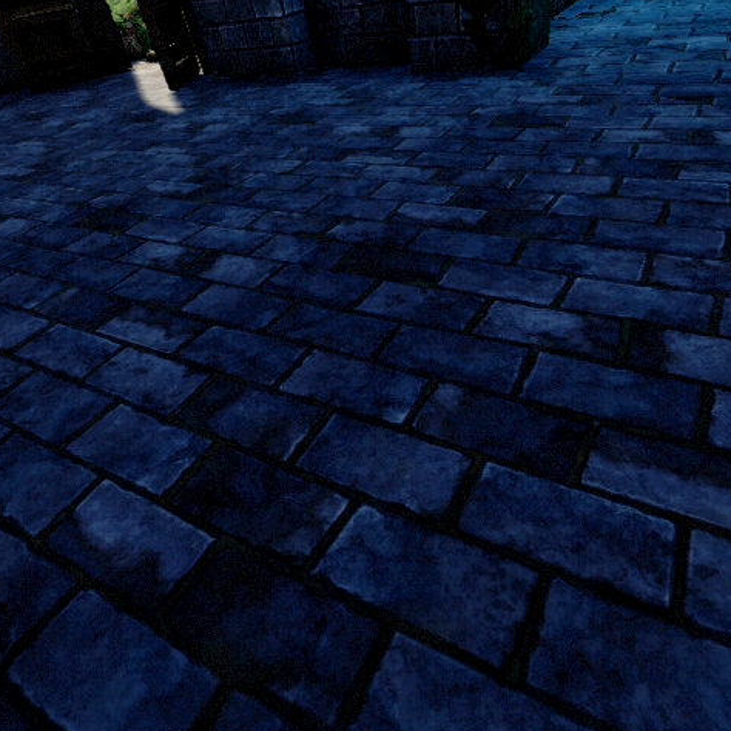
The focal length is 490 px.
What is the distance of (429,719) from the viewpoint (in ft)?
2.18

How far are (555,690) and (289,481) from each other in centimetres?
60

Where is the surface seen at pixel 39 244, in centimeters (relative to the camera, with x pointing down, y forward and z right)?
(-53, 229, -146)

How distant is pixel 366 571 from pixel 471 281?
0.97 meters

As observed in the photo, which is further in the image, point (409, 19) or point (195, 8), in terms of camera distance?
point (195, 8)

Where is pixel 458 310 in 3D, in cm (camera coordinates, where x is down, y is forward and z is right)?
(-15, 141, 27)

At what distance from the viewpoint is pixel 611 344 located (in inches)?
47.3

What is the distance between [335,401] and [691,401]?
783mm

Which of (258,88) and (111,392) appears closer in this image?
(111,392)

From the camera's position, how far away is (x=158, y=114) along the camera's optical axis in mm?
4049

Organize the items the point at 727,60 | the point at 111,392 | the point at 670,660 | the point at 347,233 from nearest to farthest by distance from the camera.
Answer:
the point at 670,660 → the point at 111,392 → the point at 347,233 → the point at 727,60

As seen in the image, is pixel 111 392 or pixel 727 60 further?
pixel 727 60

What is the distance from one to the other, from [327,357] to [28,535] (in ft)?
2.53

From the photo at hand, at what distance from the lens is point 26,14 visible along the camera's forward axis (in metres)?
5.52

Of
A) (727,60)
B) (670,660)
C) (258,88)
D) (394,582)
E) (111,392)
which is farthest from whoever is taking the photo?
(258,88)

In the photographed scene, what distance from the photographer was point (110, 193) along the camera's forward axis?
8.86ft

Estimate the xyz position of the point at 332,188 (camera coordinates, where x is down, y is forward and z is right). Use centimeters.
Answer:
(-79, 228, -15)

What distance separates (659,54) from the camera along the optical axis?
3.36 metres

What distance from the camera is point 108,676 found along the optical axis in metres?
0.78

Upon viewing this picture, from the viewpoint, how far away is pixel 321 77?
167 inches

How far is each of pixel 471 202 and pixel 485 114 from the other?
1.16 metres

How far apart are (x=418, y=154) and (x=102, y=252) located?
150cm

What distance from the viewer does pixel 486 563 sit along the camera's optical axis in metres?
0.82
